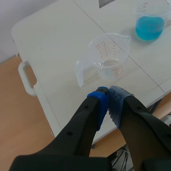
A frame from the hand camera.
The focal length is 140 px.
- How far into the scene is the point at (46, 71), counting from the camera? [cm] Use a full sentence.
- The z-distance from the camera to the point at (46, 71) is 42.1 cm.
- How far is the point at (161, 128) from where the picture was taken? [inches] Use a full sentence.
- The camera sees the point at (161, 128) at a depth of 2.7 in.
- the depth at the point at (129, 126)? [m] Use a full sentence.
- In camera coordinates, the point at (129, 126) has a depth of 0.095 m.
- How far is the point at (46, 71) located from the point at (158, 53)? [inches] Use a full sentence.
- A straight line from the point at (46, 71) to the point at (158, 53) would be 12.5 in long.
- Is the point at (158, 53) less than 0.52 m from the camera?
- yes
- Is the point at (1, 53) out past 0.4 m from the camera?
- yes
